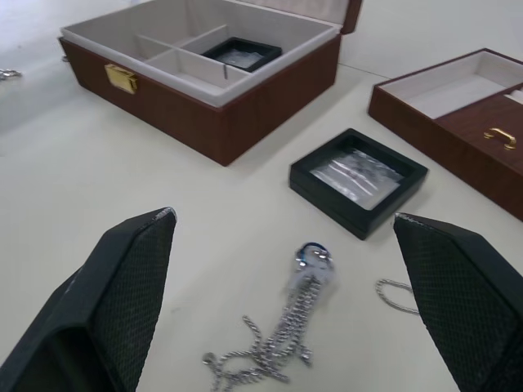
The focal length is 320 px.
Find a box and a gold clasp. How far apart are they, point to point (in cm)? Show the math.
Box: pixel (215, 106), depth: about 22.0 cm
Gold clasp: pixel (511, 146), depth: about 21.5 cm
Difference across the image: about 20.4 cm
Depth difference = 22.0 - 21.5 = 0.5 cm
Straight-line distance = sqrt(difference across the image^2 + depth difference^2) = sqrt(20.4^2 + 0.5^2) = 20.4 cm
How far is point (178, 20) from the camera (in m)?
0.397
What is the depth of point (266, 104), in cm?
25.3
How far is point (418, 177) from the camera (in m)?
0.212
